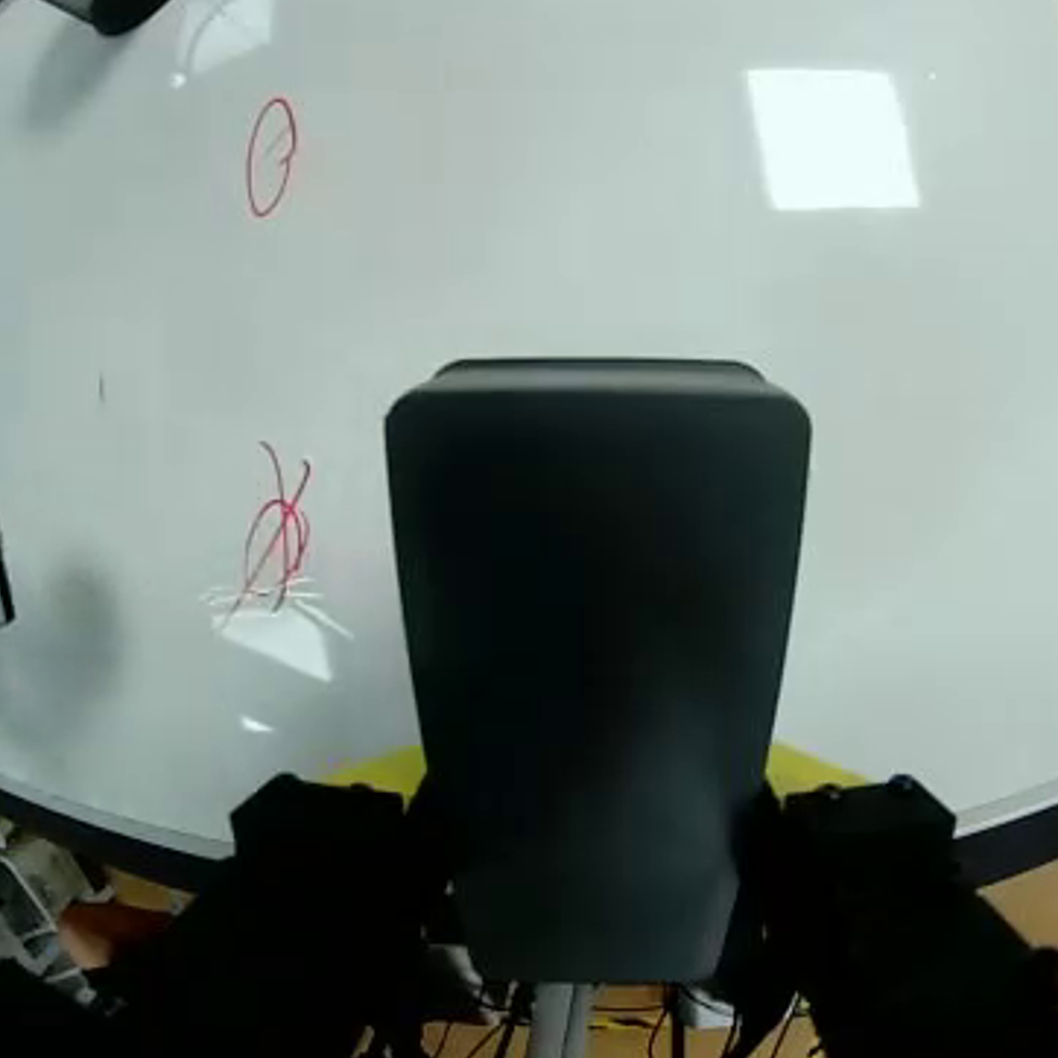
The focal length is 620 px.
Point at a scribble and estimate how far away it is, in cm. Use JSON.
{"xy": [276, 545], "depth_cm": 20.8}
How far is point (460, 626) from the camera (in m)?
0.077
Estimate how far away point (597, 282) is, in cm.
18.0
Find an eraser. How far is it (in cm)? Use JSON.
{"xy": [594, 656], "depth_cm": 7.8}
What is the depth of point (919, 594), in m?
0.190
